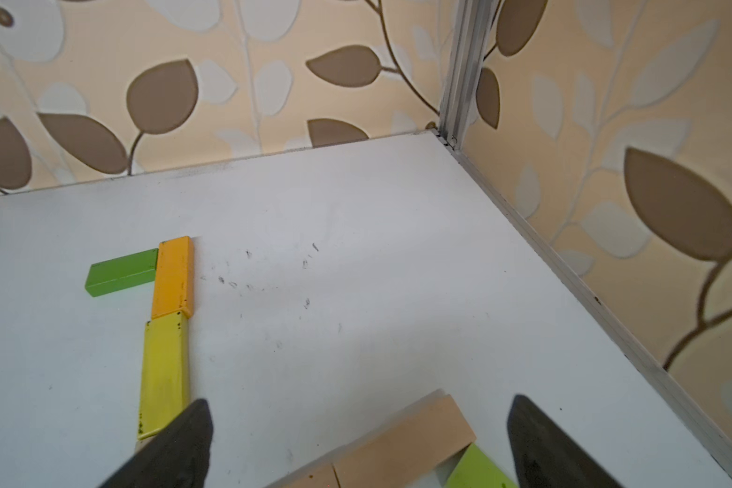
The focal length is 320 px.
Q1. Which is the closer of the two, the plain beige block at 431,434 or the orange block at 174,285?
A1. The plain beige block

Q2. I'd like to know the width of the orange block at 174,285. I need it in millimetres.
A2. 36 mm

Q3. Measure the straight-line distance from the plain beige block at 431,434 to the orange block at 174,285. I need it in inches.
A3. 9.8 in

